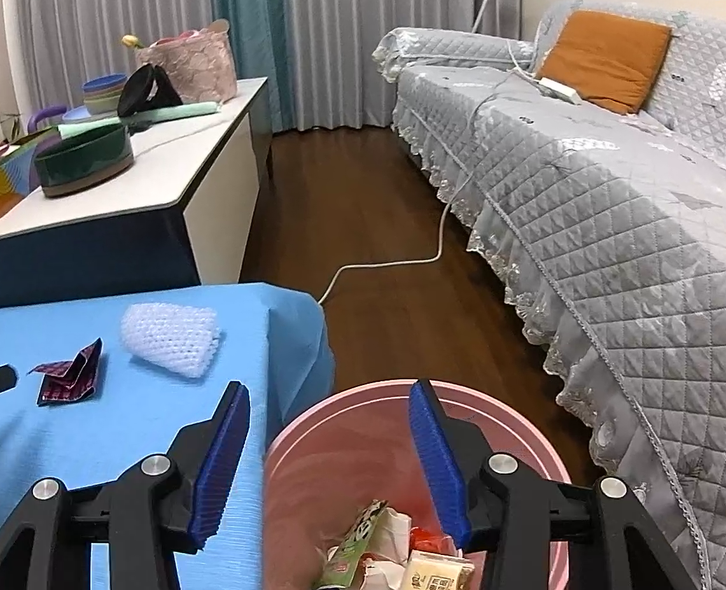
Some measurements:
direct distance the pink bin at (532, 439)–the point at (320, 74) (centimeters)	211.7
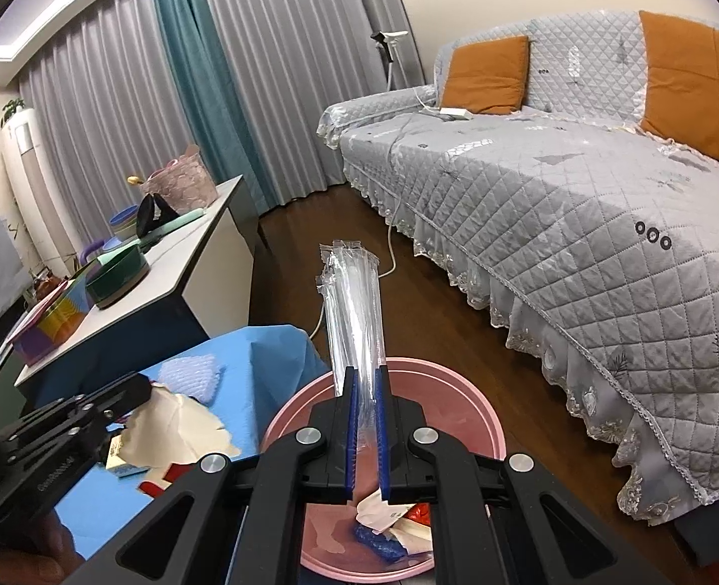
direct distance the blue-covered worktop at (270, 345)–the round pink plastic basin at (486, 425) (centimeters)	32.4
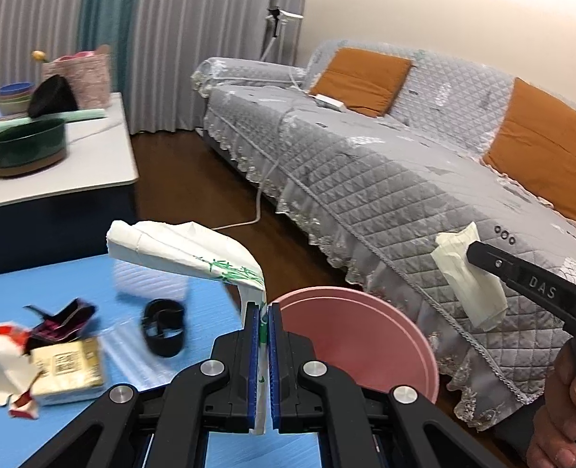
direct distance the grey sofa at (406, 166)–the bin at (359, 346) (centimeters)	39.8
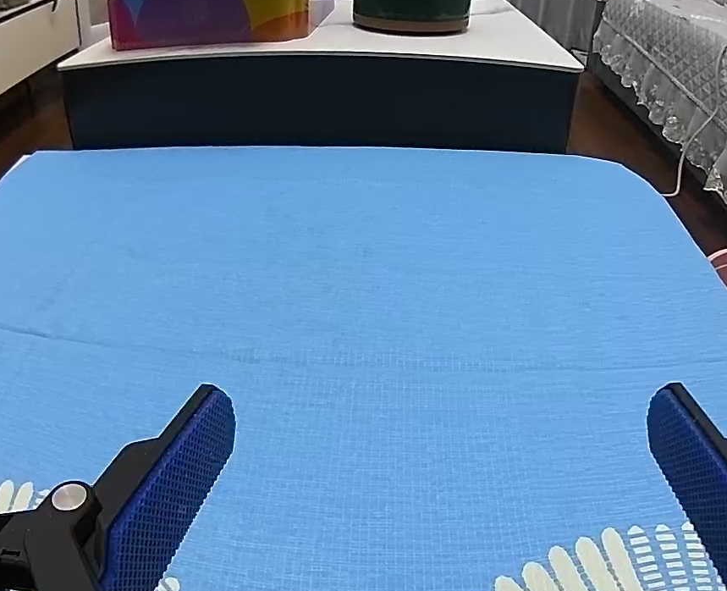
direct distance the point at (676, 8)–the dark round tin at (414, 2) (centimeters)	110.2
